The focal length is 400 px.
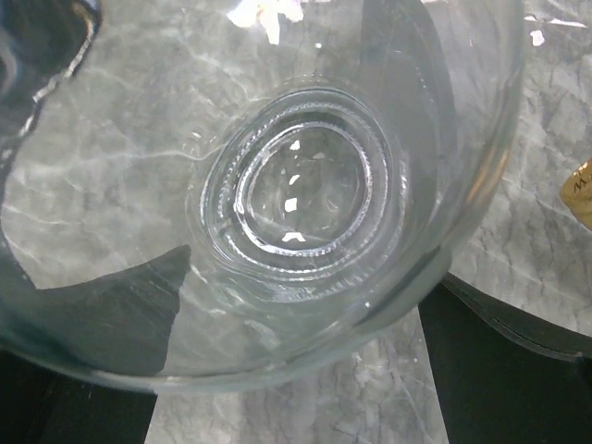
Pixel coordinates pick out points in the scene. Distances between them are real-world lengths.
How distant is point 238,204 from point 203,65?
0.236 feet

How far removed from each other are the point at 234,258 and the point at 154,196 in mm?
52

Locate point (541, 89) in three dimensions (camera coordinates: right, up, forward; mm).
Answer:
(118, 64, 186)

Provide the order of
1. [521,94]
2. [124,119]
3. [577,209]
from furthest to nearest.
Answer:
[124,119], [521,94], [577,209]

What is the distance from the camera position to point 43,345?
80 mm

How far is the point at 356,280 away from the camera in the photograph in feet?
0.654

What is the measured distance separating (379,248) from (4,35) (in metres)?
0.216

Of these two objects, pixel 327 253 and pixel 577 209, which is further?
pixel 327 253

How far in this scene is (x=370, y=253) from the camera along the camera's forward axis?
19.7 centimetres

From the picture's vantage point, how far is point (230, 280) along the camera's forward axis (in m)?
0.204

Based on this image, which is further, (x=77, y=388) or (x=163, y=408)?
(x=163, y=408)

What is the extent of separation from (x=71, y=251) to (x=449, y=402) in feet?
0.625

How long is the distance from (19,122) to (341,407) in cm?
22.1

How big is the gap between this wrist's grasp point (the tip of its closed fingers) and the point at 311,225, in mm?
49

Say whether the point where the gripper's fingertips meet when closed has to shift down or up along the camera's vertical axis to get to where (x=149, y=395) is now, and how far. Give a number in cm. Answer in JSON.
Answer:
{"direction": "down", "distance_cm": 3.4}

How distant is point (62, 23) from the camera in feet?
0.673

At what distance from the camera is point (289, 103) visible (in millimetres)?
195

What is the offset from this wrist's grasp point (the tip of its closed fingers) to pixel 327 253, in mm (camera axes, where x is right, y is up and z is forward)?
(15, 2, 47)

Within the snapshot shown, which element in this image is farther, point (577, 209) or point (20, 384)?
point (577, 209)

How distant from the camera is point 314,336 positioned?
20.3 centimetres

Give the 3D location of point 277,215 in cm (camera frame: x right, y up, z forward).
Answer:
(-0.9, 0.3, 19.7)

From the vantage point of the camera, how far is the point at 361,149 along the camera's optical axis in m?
0.191

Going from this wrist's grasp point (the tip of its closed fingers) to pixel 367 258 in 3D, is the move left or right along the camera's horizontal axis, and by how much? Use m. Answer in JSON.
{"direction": "right", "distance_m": 0.034}

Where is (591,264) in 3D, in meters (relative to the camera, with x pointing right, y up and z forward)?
(0.144, -0.021, 0.188)

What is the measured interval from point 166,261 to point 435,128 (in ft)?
0.491

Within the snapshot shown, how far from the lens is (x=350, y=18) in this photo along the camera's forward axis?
0.191m

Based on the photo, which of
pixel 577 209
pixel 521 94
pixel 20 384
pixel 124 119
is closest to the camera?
pixel 20 384
